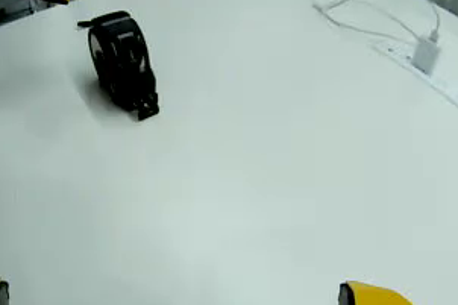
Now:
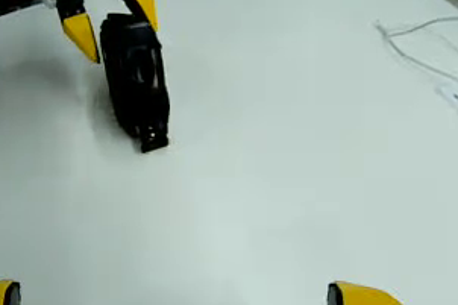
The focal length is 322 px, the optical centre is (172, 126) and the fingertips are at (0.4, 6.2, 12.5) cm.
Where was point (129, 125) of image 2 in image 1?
[124, 101]
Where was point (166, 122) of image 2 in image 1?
[155, 93]
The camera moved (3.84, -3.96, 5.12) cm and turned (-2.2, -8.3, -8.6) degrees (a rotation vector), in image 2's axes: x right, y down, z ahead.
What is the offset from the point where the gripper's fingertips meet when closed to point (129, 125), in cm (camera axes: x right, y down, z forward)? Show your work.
Match in image 1: (124, 101)
Lens distortion: small
Corrected for the turn = (124, 101) rotated by (2.2, 8.3, 8.6) degrees = (176, 85)
Parallax in x = 176 − 129 = 47 px
Pixels from centre = 176 − 172 = 4 px
Depth = (focal length × move right − pixels from centre × move ahead) / parallax = (322 × 3.84 − 4 × 5.12) / 47 = (1236.48 − 20.48) / 47 = 1216 / 47 = 25.9 cm
Right of the camera = (x − centre x) × depth / focal length = (129 − 172) × 25.9 / 322 = -3.5 cm
Down from the camera = (y − centre y) × depth / focal length = (125 − 126) × 25.9 / 322 = -0.1 cm
From the fingertips = (right, down, depth) − fingertips = (-3.5, -0.1, 25.9) − (0.4, 6.2, 12.5) = (-3.9, -6.3, 13.4) cm
Between the fingers? no
